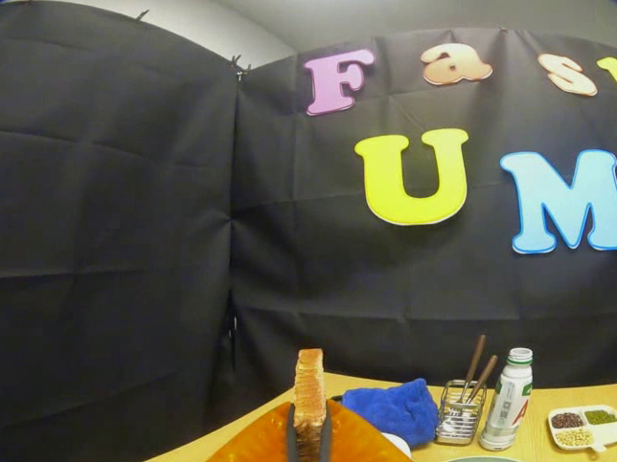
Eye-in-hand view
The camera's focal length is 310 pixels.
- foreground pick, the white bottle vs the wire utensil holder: the white bottle
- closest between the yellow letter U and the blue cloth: the blue cloth
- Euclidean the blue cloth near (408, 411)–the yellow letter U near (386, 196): 64 centimeters
